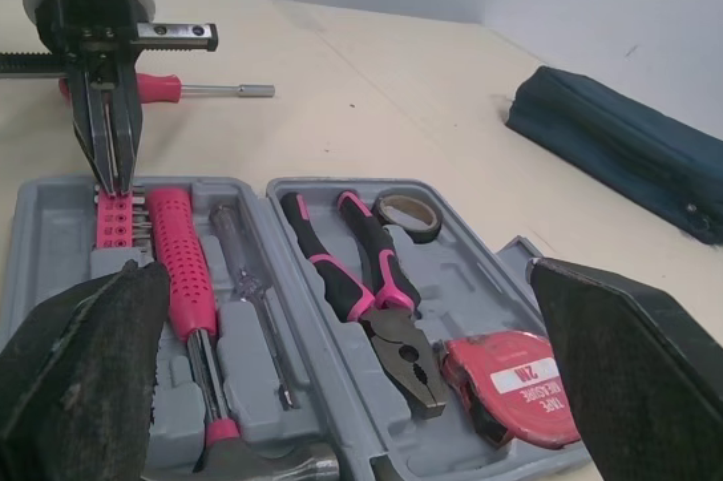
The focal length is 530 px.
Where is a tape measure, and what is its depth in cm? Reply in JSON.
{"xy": [505, 376], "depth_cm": 23.2}
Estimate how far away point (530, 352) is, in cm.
24.6
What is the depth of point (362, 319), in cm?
24.9
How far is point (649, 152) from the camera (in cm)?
48.2
